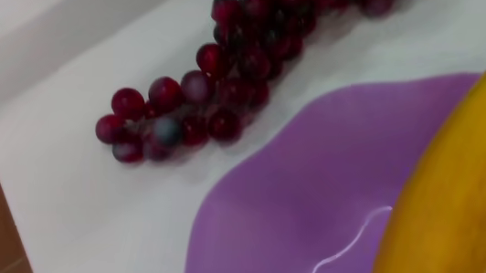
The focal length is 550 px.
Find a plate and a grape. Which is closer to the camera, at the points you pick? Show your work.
Plate: at (289, 228), depth ~ 29.5 cm
Grape: at (126, 100), depth ~ 36.1 cm
Depths: 29.5 < 36.1
Closer: plate
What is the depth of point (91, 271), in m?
0.325
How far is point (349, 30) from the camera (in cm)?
37.6
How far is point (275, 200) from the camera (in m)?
0.291
